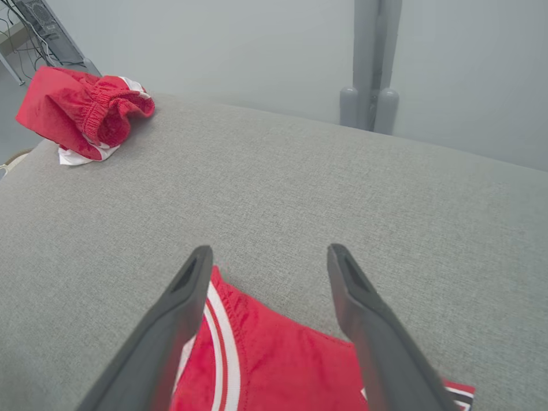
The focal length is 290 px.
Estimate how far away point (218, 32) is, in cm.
64.1
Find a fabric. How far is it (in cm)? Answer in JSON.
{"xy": [79, 107], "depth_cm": 33.0}
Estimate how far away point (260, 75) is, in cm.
68.6
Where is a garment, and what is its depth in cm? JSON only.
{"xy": [262, 365], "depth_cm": 20.0}
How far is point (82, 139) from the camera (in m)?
0.369
